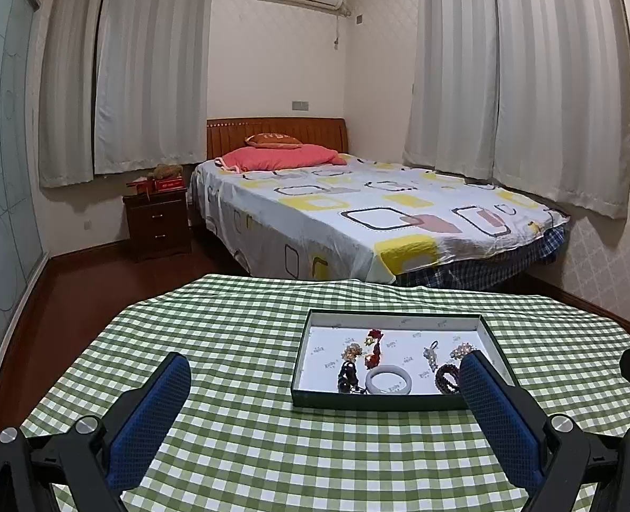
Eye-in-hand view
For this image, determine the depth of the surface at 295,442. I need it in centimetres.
36.5 centimetres
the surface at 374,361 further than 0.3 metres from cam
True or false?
True
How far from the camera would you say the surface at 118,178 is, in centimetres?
216.6 centimetres
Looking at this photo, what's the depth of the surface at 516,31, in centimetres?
135.2 centimetres
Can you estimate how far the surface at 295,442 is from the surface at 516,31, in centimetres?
226.1 centimetres
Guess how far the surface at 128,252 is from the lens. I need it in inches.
90.2 inches
